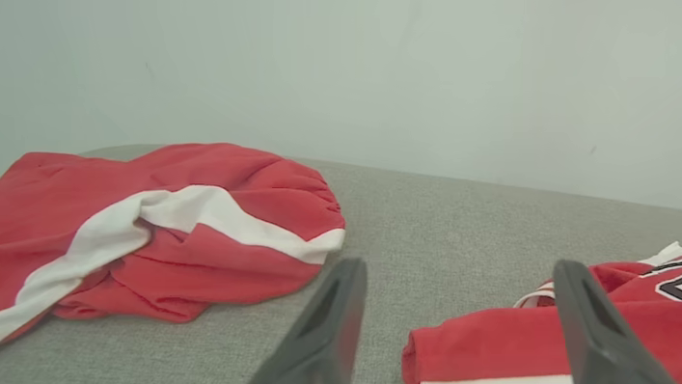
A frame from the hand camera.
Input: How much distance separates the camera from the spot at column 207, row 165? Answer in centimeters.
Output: 34.9 centimeters
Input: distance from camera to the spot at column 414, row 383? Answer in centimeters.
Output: 18.9 centimeters
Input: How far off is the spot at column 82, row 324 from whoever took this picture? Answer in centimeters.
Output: 26.3 centimeters
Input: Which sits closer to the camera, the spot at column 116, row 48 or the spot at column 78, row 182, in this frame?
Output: The spot at column 78, row 182
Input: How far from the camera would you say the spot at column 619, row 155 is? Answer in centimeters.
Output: 59.5 centimeters
